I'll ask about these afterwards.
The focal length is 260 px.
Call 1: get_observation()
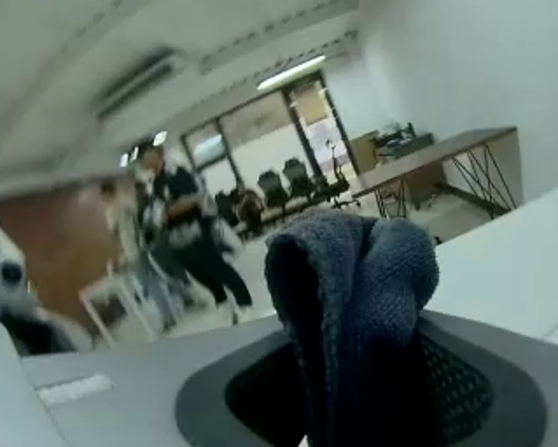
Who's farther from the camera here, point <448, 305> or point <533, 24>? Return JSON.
{"estimate": "point <533, 24>"}

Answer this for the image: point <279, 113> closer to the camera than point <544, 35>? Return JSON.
{"estimate": false}

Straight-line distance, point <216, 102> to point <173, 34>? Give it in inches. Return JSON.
{"estimate_in": 77.5}

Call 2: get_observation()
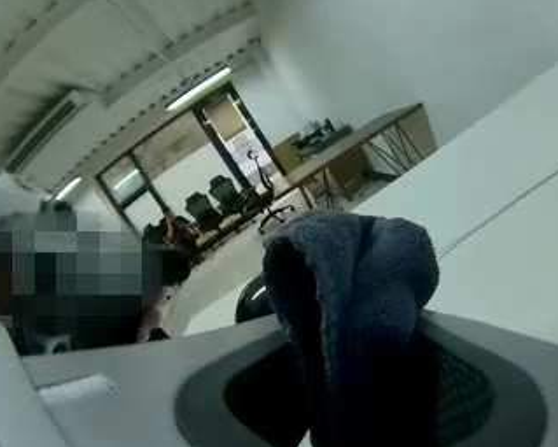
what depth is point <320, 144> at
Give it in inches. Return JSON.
{"estimate_in": 104.1}

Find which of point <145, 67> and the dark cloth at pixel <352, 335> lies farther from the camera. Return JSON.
{"estimate": "point <145, 67>"}

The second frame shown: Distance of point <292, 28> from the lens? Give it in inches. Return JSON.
{"estimate_in": 87.2}

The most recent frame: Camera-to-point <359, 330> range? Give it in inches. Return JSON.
{"estimate_in": 3.2}

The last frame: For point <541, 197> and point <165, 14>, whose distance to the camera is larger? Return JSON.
{"estimate": "point <165, 14>"}

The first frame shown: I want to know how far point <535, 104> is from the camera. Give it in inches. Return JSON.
{"estimate_in": 28.4}

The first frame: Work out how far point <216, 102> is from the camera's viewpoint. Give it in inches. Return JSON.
{"estimate_in": 174.9}

